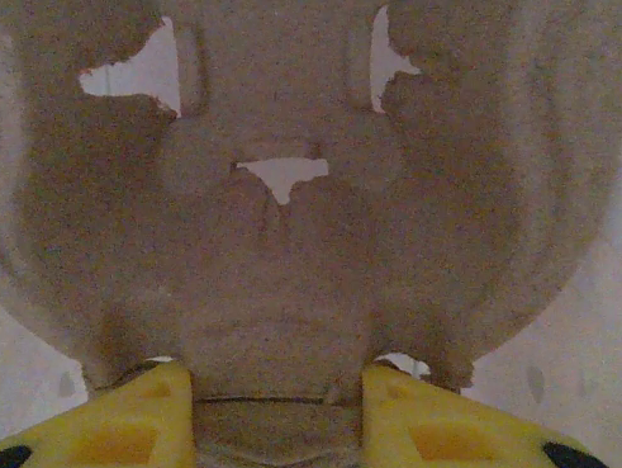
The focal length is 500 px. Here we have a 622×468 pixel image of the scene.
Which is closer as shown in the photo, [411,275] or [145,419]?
[145,419]

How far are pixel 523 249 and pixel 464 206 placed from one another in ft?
0.042

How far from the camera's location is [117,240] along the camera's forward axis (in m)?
0.093

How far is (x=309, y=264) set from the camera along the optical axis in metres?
0.092

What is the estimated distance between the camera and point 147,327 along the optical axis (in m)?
0.090

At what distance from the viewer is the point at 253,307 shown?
86mm

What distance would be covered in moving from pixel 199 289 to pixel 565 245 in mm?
62

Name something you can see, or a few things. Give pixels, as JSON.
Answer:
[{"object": "pulp cup carrier", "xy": [278, 157]}]

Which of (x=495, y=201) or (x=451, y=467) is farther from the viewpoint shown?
(x=495, y=201)

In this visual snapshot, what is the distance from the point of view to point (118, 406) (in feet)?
0.244

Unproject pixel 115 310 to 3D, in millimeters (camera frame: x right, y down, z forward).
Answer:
(-35, 14, 89)

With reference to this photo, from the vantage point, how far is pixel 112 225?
0.093 meters

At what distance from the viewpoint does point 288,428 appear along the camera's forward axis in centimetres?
8.4

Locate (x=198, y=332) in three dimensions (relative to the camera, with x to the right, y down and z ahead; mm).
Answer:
(-19, 17, 85)

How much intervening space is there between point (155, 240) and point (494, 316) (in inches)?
2.52

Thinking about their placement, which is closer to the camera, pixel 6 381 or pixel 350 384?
pixel 350 384

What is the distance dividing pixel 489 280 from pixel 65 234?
0.075 m

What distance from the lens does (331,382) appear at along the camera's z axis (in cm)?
8.7
